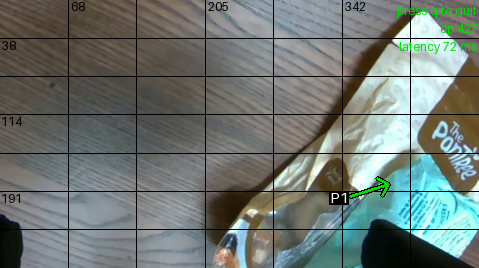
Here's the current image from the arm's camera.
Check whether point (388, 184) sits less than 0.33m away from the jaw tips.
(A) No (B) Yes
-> B
